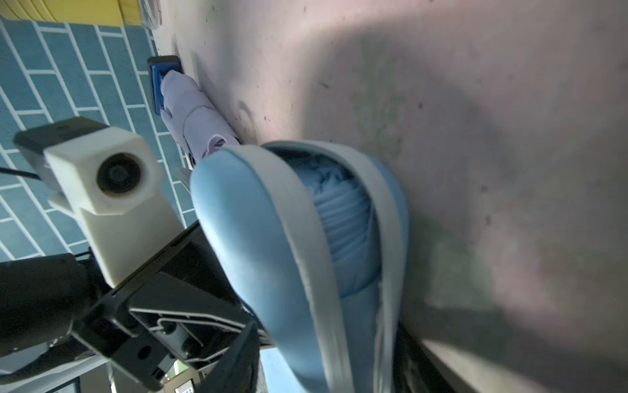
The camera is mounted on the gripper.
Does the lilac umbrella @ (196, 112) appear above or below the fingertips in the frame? above
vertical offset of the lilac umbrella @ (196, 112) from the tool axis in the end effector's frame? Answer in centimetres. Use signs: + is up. 6.8
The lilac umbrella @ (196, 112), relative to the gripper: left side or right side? left
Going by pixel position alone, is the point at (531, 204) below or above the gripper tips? above
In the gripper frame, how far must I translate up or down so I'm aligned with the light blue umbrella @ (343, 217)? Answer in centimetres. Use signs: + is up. 5.7
